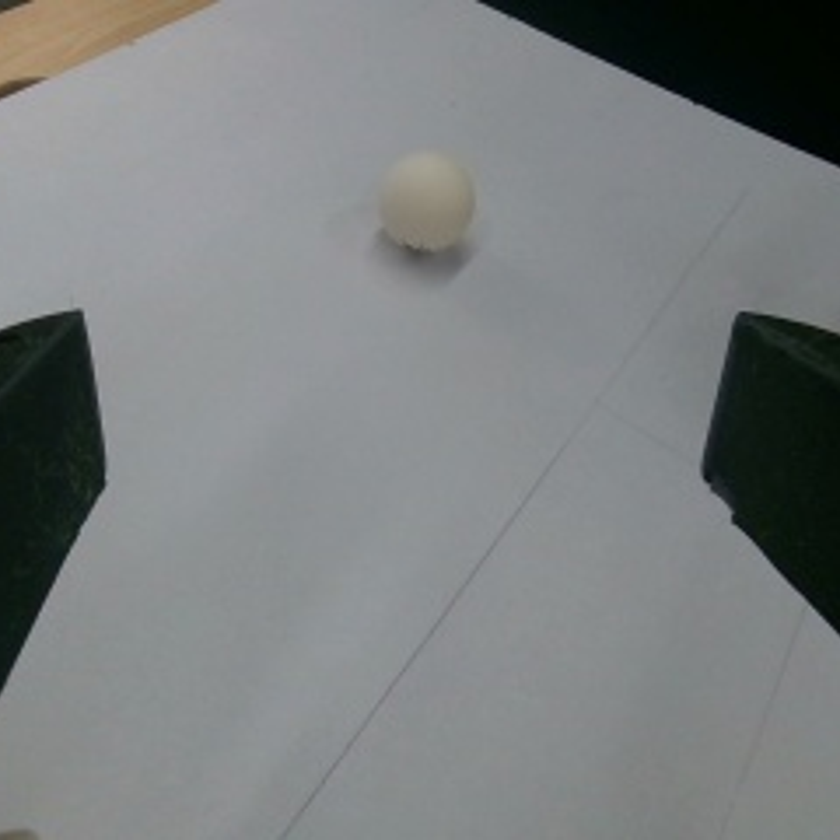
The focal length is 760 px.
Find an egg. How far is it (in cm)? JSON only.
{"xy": [425, 197], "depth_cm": 29.8}
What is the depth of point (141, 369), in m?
0.267
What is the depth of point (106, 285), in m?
0.289
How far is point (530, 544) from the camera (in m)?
0.246
